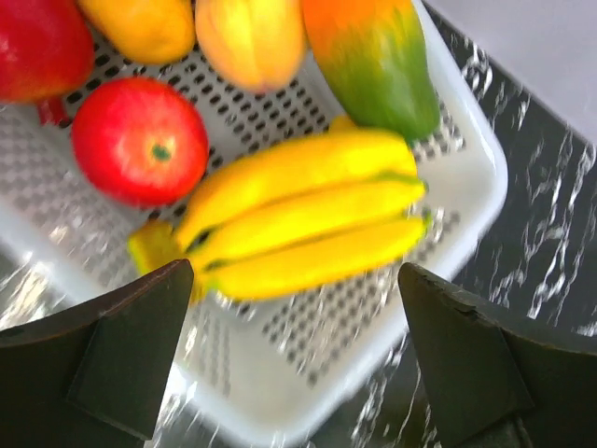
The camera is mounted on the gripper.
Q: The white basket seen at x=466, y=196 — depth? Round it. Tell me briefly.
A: It's about 27 centimetres away.
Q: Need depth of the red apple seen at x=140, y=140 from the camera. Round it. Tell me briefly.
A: It's 20 centimetres away.
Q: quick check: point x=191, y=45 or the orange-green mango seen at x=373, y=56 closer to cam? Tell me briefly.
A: I'd say the orange-green mango seen at x=373, y=56.
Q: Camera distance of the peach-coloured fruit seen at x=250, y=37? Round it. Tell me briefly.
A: It's 23 centimetres away.
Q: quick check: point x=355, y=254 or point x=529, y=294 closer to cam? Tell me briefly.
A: Point x=355, y=254 is closer to the camera.
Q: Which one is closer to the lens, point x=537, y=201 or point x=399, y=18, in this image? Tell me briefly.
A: Closer: point x=399, y=18
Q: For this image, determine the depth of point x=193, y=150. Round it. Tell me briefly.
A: 22 centimetres.
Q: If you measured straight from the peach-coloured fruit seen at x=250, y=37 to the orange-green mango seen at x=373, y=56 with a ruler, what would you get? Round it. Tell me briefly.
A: Roughly 8 centimetres in a straight line.
